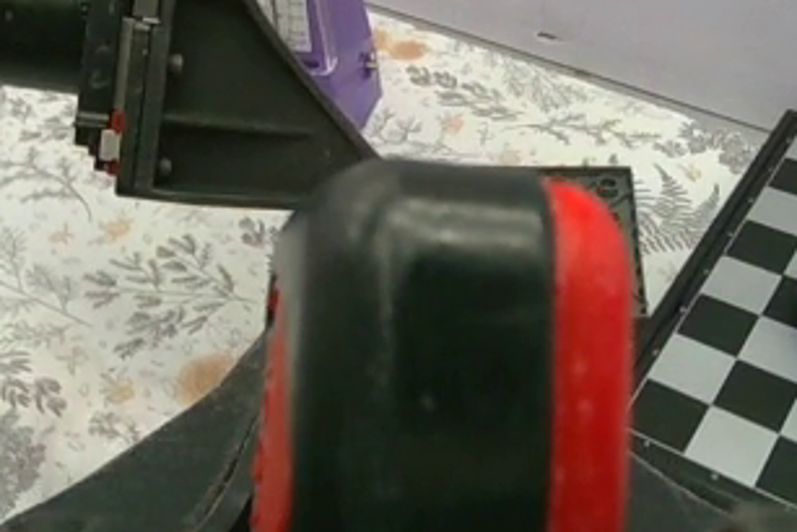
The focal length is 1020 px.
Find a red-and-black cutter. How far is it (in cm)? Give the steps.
Position in the image: (437, 515)
Edge pixels: (259, 483), (621, 509)
Size in the image = sqrt((621 - 259)**2 + (509 - 483)**2) = 363 px
Real size ~ 2.2 cm
Depth = focal length * real size / size in the image = 1020 * 2.2 / 363 = 6.2 cm
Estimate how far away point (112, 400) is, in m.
0.584
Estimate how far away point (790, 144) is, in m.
0.674
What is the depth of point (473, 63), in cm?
80.6
